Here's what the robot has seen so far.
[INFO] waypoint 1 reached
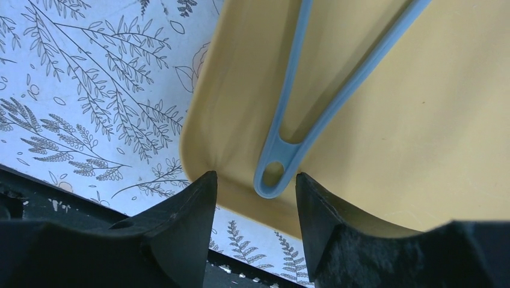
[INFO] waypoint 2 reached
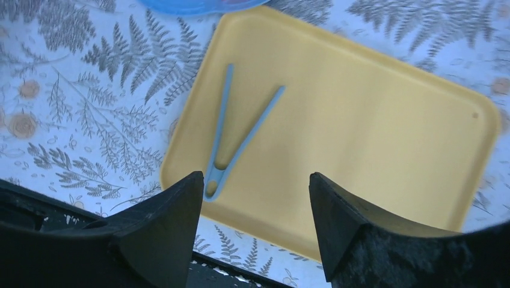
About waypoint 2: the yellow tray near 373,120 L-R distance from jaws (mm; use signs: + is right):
122
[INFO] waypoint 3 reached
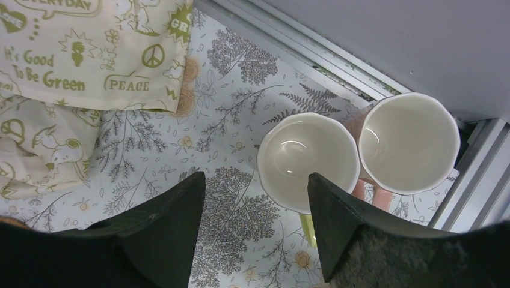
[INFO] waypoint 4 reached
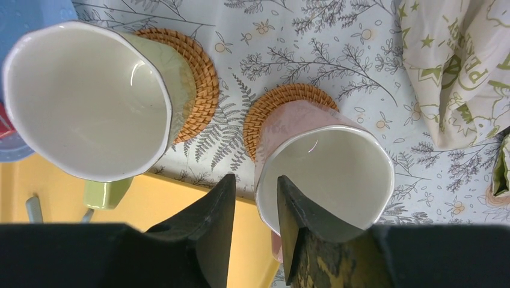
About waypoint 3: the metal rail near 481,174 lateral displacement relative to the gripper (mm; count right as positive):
278
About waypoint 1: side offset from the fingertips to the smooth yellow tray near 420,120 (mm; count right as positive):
88
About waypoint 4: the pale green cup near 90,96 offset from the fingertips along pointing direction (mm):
55
